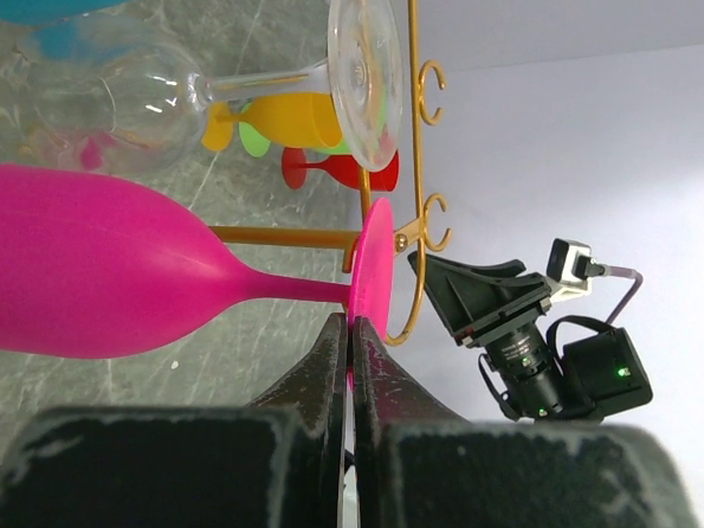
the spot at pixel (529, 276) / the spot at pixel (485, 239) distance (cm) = 46
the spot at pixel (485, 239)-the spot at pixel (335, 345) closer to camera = spot at pixel (335, 345)
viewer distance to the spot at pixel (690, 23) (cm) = 73
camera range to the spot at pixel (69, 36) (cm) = 20
